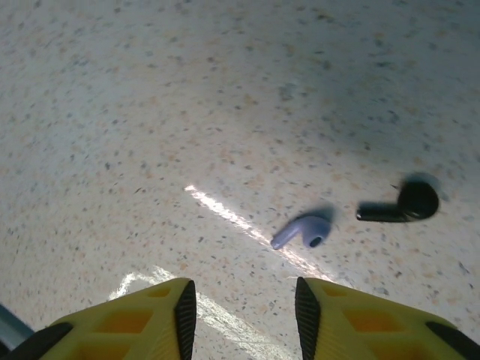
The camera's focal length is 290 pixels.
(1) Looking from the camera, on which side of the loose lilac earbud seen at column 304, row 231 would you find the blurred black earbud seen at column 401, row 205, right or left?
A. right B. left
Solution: A
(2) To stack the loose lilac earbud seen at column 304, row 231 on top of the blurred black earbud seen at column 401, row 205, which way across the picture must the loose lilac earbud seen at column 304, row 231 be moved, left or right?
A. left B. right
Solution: B
